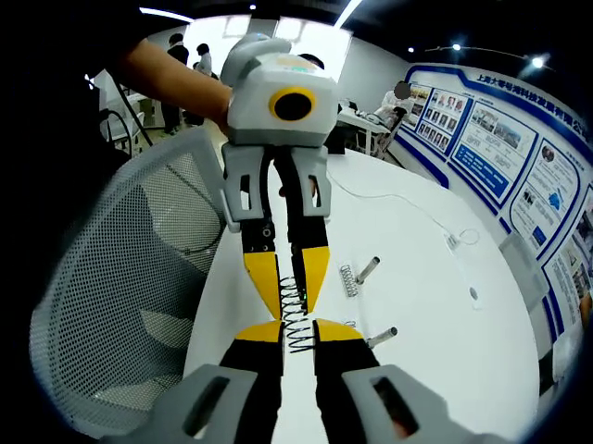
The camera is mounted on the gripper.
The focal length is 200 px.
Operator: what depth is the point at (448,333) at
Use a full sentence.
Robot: Seen from the camera, the point at (448,333) lies at a depth of 0.249 m.
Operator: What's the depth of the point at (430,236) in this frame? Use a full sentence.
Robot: In camera coordinates, the point at (430,236) has a depth of 0.462 m.
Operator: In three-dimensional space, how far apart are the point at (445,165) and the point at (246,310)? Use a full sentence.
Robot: Going straight from the point at (445,165) to the point at (246,310) covers 3.205 m.
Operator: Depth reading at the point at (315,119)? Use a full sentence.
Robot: The point at (315,119) has a depth from the camera of 0.117 m.
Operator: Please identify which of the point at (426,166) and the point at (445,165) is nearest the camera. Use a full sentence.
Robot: Depth-wise, of the point at (426,166) and the point at (445,165), the nearer is the point at (445,165).
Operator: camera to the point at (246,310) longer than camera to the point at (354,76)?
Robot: nope
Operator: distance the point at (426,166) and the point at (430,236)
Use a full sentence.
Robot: A string stretched from the point at (426,166) to the point at (430,236) would measure 3.042 m.
